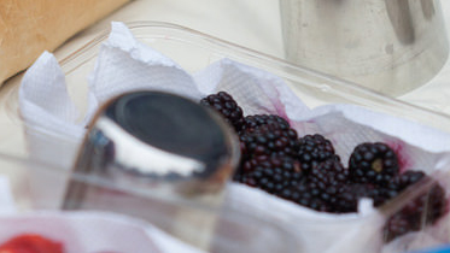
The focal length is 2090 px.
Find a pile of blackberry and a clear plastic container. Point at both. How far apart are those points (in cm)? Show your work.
Pile of blackberry: pixel (326, 170), depth ≈ 77.6 cm
Clear plastic container: pixel (27, 212), depth ≈ 72.0 cm
Offset across the image ≈ 10.9 cm
Depth offset = 77.6 - 72.0 = 5.6 cm
Straight-line distance = sqrt(offset across the image^2 + depth offset^2) = sqrt(10.9^2 + 5.6^2) = 12.3 cm
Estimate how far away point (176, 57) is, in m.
0.852
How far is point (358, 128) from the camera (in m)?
0.811
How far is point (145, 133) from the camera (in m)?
0.726
